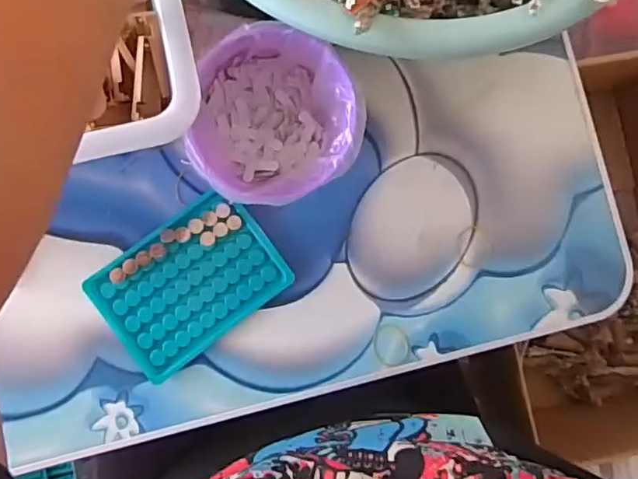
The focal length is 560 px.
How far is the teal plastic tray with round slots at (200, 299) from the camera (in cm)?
42.3
